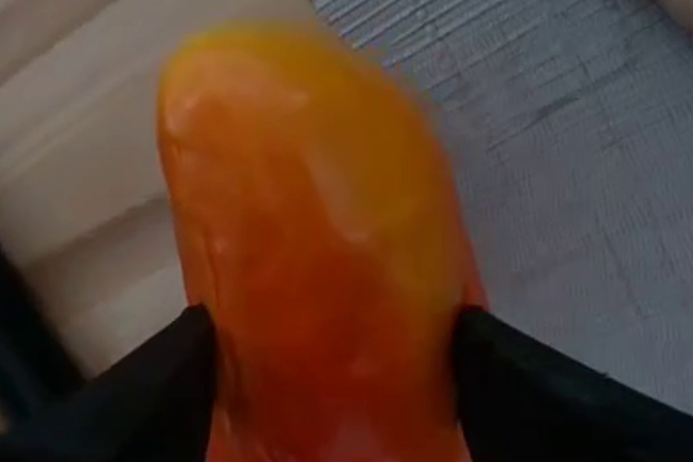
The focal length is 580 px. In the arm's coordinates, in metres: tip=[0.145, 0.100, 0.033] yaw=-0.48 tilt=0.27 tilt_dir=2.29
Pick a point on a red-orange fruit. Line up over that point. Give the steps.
Red-orange fruit: at (326, 270)
Spot straight below the gripper: (338, 339)
Gap right in the image ~ 0.000 m
Gap up in the image ~ 0.017 m
Image right, in the arm's axes = (cos(yaw), sin(yaw)) = (cos(-0.48), sin(-0.48)) = (0.887, -0.462)
Image up, in the arm's axes = (-sin(yaw), cos(yaw)) = (0.462, 0.887)
Move = gap right * image right + gap up * image up = 0.000 * (0.887, -0.462) + 0.017 * (0.462, 0.887) = (0.008, 0.015) m
Goal = tip + move = (0.145, 0.100) + (0.008, 0.015) = (0.153, 0.115) m
Length of the move = sqrt(0.008**2 + 0.015**2) = 0.017 m
Lined up already (within 0.02 m)? 0.017 < 0.02, so yes
